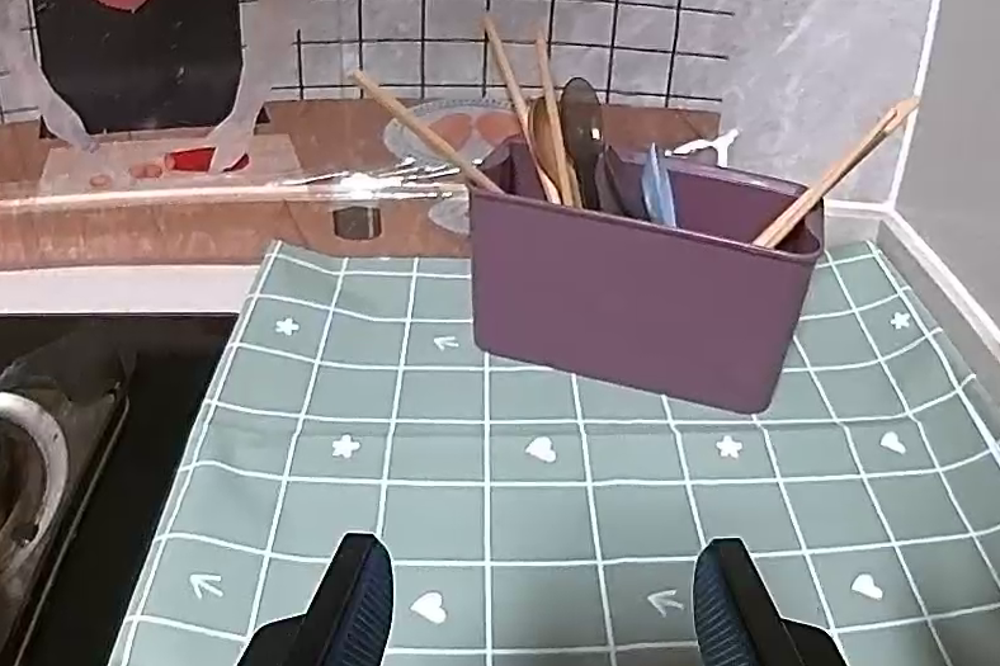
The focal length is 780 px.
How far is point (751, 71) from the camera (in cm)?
49.0
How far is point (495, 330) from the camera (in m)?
0.454
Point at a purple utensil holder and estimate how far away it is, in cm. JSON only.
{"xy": [687, 312], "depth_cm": 40.4}
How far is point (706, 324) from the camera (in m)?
0.405
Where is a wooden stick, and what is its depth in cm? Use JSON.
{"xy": [899, 112], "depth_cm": 39.9}
